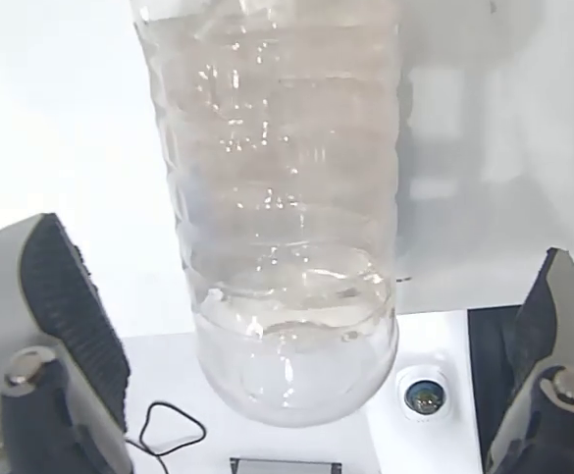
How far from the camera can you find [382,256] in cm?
13.3

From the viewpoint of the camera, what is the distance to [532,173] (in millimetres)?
162

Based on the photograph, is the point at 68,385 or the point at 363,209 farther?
the point at 363,209

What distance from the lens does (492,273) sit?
18.3cm

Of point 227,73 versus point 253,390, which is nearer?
point 227,73

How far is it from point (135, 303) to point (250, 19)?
0.489ft

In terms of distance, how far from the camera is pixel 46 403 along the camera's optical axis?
0.081 meters

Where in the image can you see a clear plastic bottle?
(273, 99)

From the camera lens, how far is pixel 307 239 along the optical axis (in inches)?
4.72

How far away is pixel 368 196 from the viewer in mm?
121

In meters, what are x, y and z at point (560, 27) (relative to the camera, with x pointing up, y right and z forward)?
(0.065, 0.085, 0.138)

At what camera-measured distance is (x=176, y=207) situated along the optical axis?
0.423 feet

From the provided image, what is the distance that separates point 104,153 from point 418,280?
0.132 metres

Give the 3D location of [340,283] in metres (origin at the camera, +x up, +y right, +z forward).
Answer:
(-0.012, 0.015, 0.127)

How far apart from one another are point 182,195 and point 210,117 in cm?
2.4

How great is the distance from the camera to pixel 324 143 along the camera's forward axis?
0.361ft

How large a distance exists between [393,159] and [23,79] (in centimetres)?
13.3
